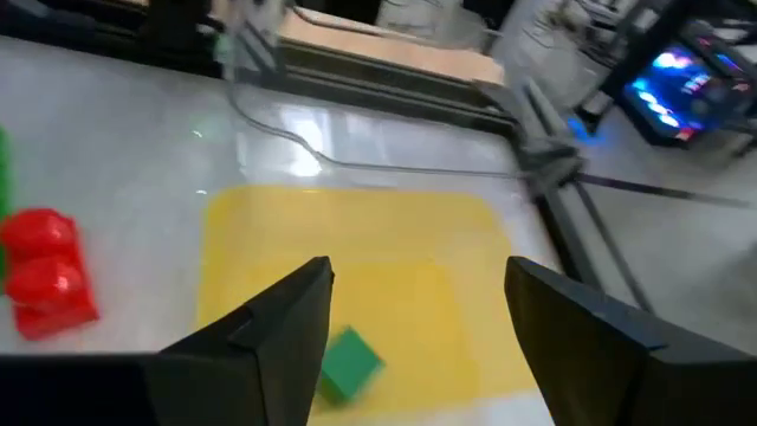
(1) how far left-right is the red brick relative to the hand
Give it in cm. Digits only. Positive means right.
Solution: -17.3
(2) Does the end effector need a leftward or rightward shift to align with the small green cube?
Solution: left
(3) How far is the fingertip position from the yellow tray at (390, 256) in cm? Digits only.
Solution: 19.7
